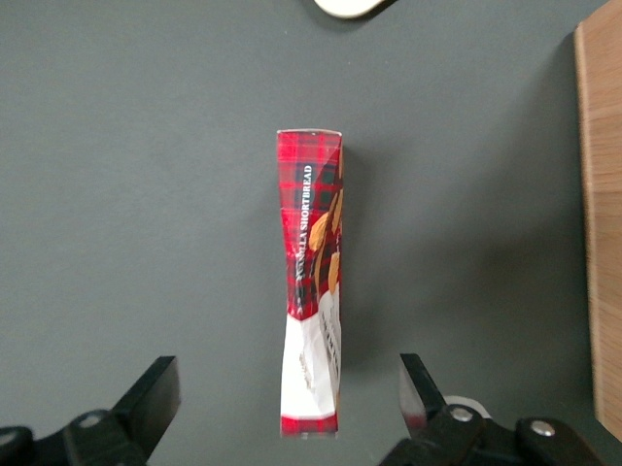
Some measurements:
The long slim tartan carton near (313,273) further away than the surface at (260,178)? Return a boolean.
false

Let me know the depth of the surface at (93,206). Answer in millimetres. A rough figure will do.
~350 millimetres

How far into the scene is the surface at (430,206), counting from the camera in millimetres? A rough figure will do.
~337 millimetres

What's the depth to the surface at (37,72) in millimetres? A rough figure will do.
~335 millimetres

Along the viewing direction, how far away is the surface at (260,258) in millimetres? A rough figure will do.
~350 millimetres

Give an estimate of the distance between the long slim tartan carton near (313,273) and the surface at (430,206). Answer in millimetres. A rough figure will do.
~151 millimetres

